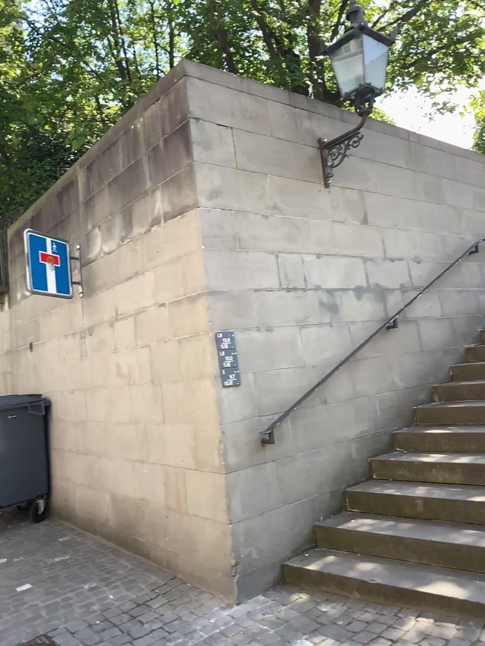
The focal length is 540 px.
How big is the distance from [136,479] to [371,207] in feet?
9.88

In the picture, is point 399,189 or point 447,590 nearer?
point 447,590

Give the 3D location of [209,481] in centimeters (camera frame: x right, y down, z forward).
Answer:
(-21, 101, 338)

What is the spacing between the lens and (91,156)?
4871mm

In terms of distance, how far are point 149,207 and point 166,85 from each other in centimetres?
84

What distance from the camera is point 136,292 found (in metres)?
4.15

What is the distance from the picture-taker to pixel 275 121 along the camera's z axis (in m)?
4.12

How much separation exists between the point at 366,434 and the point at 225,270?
1737 mm

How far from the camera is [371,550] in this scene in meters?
3.26

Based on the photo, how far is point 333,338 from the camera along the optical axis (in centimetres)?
414

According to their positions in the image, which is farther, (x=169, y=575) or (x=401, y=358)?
(x=401, y=358)

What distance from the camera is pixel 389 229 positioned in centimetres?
483

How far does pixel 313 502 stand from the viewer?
3719mm

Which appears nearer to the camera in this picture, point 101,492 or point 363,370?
point 363,370

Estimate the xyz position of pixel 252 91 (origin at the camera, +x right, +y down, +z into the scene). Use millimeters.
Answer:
(68, -1710, 3996)

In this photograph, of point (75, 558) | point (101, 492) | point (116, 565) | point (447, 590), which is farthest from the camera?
point (101, 492)

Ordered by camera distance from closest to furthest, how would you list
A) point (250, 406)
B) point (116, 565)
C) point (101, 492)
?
1. point (250, 406)
2. point (116, 565)
3. point (101, 492)

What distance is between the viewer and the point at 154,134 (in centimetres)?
394

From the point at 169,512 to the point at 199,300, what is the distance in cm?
152

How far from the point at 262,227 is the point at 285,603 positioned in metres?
2.42

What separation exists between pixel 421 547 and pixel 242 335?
65.2 inches

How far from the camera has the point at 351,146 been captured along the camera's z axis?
4648 millimetres

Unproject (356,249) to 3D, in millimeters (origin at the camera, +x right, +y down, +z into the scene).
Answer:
(941, -596, 4496)
